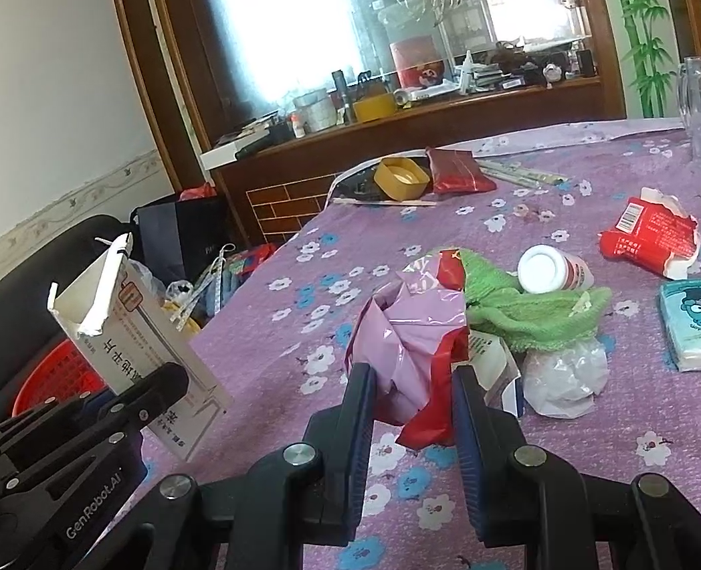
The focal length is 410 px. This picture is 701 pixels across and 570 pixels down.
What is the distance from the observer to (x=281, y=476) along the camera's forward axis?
0.07m

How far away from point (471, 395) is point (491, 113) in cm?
86.8

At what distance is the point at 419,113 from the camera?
0.89 m

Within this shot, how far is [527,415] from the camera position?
7.94 inches

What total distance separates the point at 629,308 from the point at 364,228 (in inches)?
14.16

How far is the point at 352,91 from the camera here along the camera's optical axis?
3.461 feet

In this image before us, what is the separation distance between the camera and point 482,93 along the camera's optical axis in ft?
2.72

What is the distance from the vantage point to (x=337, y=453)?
82 mm

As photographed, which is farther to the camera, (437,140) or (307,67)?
(307,67)

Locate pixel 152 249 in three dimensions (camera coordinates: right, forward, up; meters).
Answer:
(-0.649, 1.224, 0.107)

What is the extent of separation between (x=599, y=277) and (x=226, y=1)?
4.971ft

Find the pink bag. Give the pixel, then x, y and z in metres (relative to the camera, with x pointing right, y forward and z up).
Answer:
(408, 334), at (0.018, 0.128, -0.016)

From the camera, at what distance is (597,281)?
277mm

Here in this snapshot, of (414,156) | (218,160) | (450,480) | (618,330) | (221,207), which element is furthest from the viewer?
(221,207)

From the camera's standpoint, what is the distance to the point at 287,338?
36.4cm

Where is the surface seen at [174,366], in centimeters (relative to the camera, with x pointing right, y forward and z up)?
(-9.1, 19.4, -4.1)

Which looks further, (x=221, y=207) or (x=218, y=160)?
(x=221, y=207)

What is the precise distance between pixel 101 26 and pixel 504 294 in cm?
189.8
